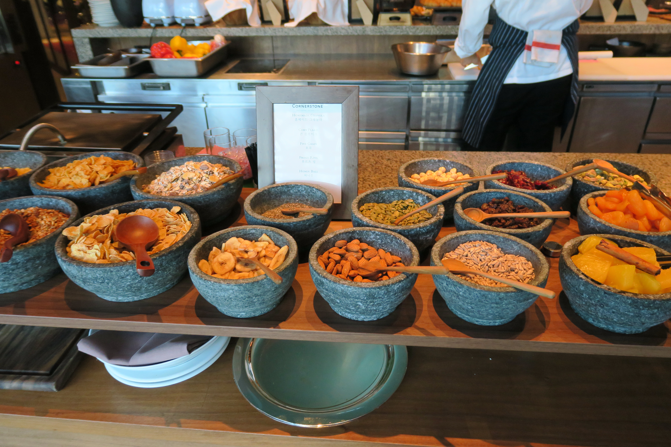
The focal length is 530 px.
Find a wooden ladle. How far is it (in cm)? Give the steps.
Position in the image: (484, 216)
Edges: (463, 213), (570, 214)
Apparent span = √((570 - 463)² + (214 - 213)²) = 107 px
Physical span ≈ 17.7 cm
Depth = focal length · physical span / apparent span = 530 · 17.7 / 107 = 87.7 cm
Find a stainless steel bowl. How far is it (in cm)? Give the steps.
Position in the image: (419, 57)
Edges: (394, 57), (444, 58)
Apparent span = √((444 - 394)² + (58 - 57)²) = 50 px
Physical span ≈ 23.1 cm
Depth = focal length · physical span / apparent span = 530 · 23.1 / 50 = 244.9 cm
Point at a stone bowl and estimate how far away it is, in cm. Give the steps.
Position in the image: (127, 271)
Edges: (72, 279), (199, 239)
Apparent span = √((199 - 72)² + (279 - 239)²) = 133 px
Physical span ≈ 20.1 cm
Depth = focal length · physical span / apparent span = 530 · 20.1 / 133 = 80.1 cm
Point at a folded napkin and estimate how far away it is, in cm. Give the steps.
Position in the image: (139, 346)
Edges: (77, 346), (211, 337)
Apparent span = √((211 - 77)² + (346 - 337)²) = 134 px
Physical span ≈ 24.5 cm
Depth = focal length · physical span / apparent span = 530 · 24.5 / 134 = 96.9 cm
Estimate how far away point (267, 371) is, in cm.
99.9
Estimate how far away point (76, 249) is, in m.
0.79
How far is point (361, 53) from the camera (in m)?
2.89
